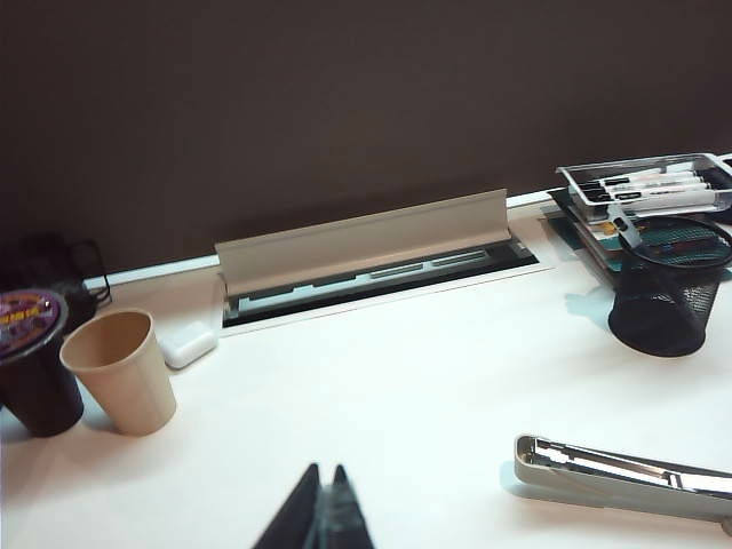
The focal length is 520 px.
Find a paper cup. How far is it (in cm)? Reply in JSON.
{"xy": [133, 400], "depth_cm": 43.4}
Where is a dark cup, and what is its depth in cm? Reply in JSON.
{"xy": [39, 389], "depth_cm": 43.2}
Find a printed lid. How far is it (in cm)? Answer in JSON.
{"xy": [29, 311], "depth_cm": 43.7}
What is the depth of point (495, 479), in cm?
39.0
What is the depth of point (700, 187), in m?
0.585
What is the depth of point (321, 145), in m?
0.621
